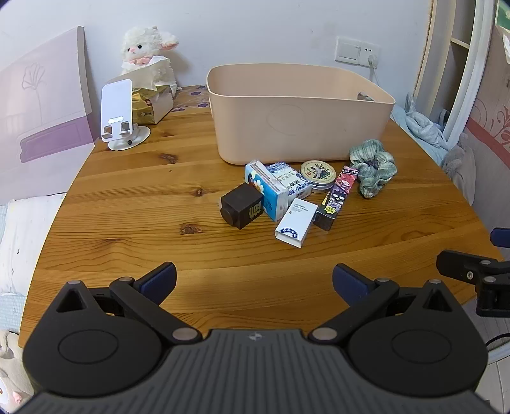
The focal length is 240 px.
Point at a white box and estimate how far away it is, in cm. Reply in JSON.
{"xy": [296, 223], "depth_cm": 27.0}
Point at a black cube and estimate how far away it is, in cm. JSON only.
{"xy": [242, 205], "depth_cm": 26.4}
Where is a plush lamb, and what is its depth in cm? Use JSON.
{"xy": [147, 48], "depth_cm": 45.5}
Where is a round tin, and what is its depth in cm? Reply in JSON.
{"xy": [318, 172], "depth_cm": 32.6}
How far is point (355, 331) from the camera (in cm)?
6.3
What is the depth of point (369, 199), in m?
0.322
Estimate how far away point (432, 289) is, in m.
0.074
